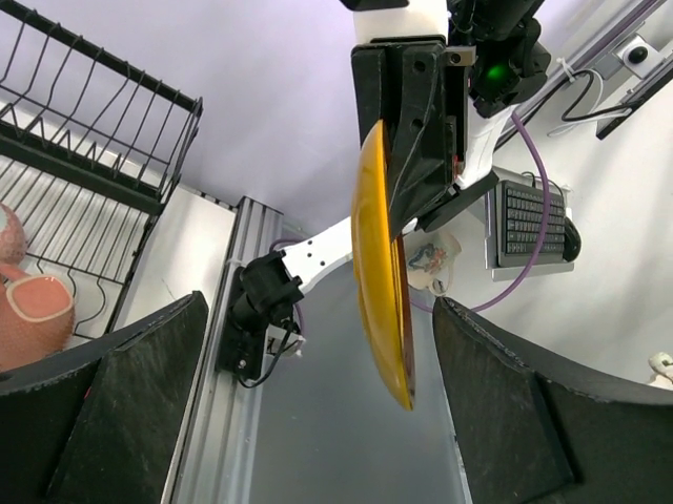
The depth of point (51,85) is 680 mm.
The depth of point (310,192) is 853 mm.
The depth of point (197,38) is 632 mm.
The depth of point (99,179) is 360 mm.
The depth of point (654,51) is 605 mm.
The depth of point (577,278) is 1196 mm.
